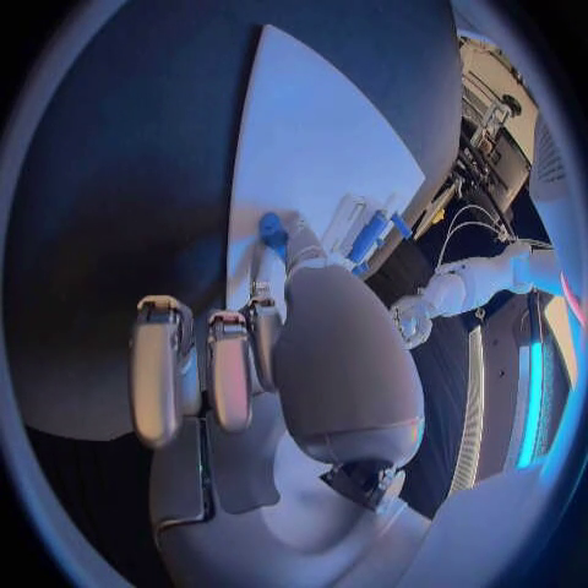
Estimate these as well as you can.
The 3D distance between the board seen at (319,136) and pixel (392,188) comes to 17 cm.
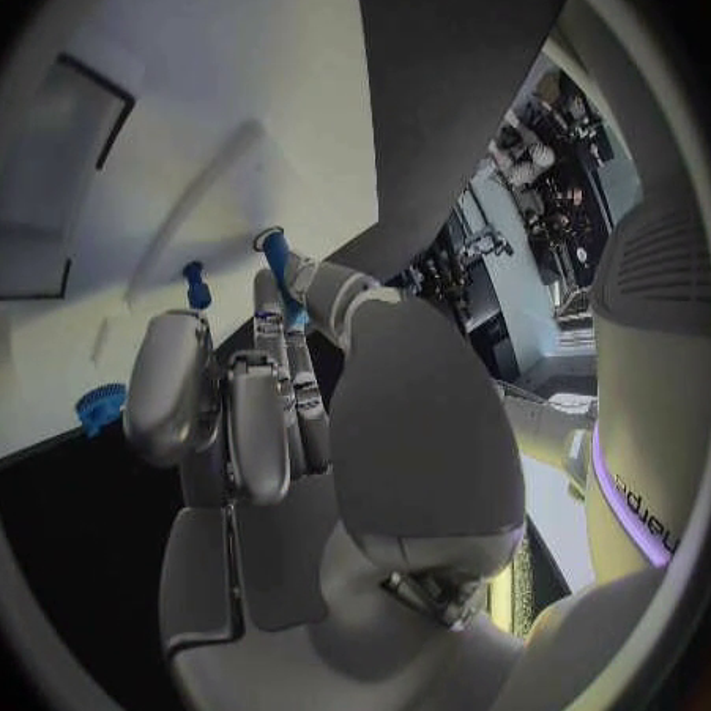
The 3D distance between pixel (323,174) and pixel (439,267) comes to 52 cm.
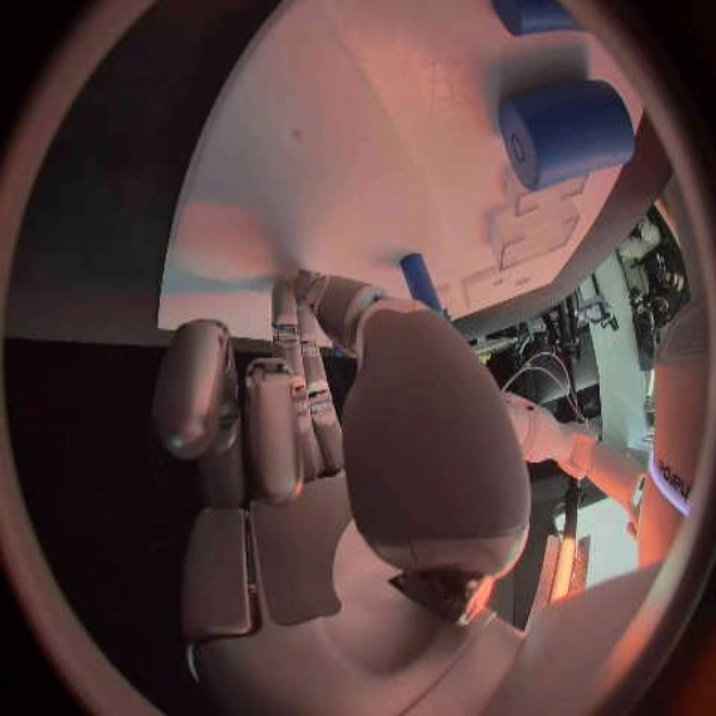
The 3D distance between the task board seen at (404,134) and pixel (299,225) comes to 6 cm.
